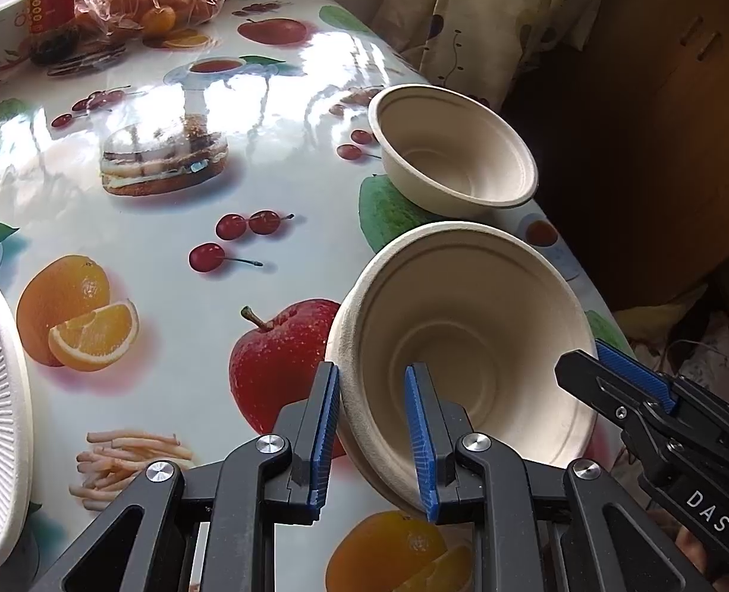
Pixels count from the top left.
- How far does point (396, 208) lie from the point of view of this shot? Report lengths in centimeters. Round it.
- About 26 centimeters
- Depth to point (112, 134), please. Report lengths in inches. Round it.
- About 8 inches
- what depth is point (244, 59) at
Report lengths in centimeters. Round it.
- About 30 centimeters
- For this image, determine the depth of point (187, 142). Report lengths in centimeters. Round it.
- About 23 centimeters
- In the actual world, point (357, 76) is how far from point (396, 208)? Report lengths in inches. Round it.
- About 7 inches
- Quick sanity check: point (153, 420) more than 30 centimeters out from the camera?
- No
